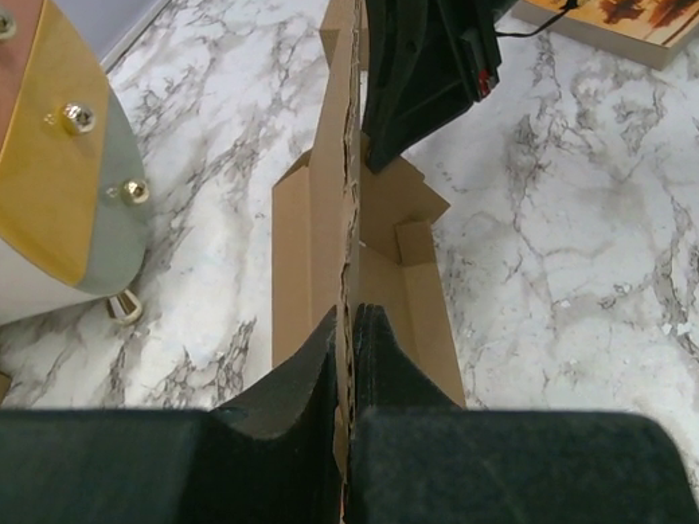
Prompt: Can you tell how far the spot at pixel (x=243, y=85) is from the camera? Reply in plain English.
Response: Somewhere near 585 mm.

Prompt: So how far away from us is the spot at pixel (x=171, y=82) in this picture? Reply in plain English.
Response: Maybe 613 mm.

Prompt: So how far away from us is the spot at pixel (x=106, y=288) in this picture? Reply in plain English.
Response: Its depth is about 377 mm.

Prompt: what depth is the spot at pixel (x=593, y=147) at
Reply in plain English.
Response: It's 445 mm away.

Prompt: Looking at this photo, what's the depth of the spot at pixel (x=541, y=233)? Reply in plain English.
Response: It's roughly 408 mm from the lens.

